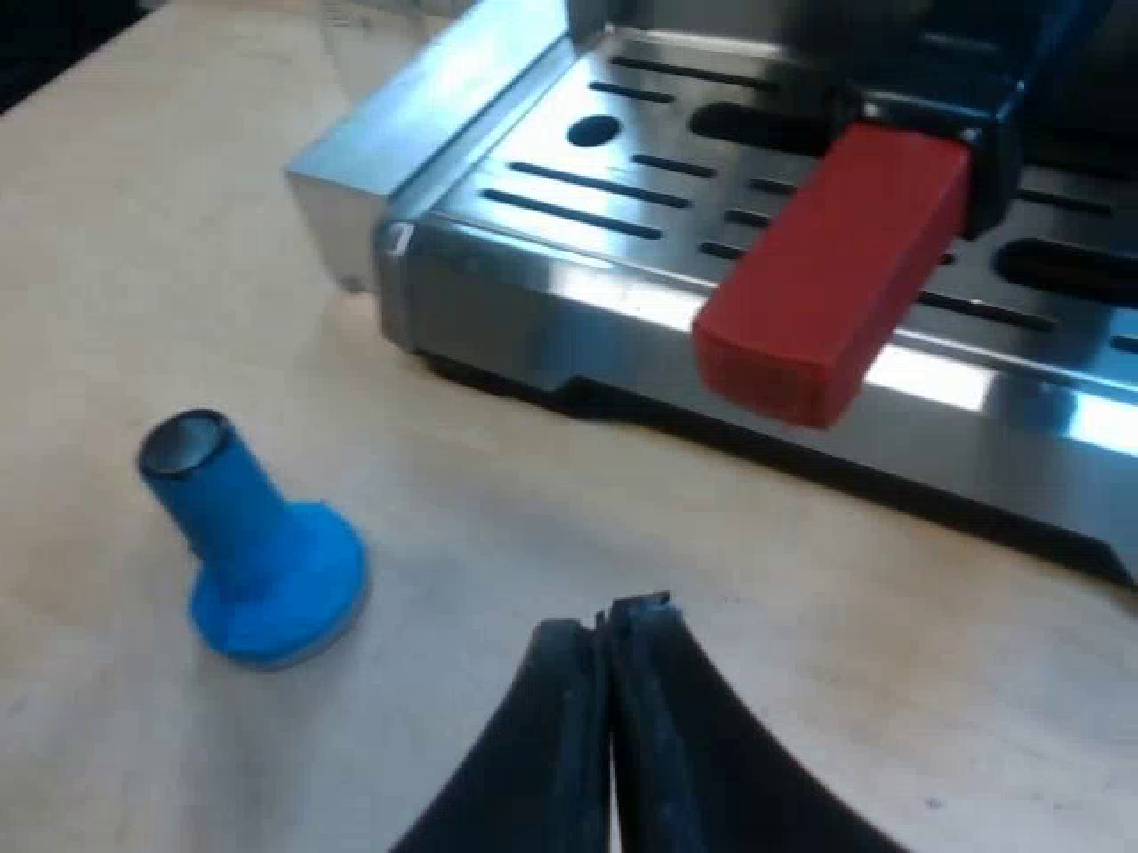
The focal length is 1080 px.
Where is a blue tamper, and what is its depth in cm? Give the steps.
Position in the image: (249, 551)
Edges: (217, 412), (305, 655)
Span in the image = √((305 − 217)² + (655 − 412)²) = 258 px
Physical span ≈ 7.2 cm
Depth = focal length × physical span ÷ span in the image = 1080 × 7.2 ÷ 258 = 30.1 cm
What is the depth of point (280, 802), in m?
0.280
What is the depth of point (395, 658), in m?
0.303
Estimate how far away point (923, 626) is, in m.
0.279
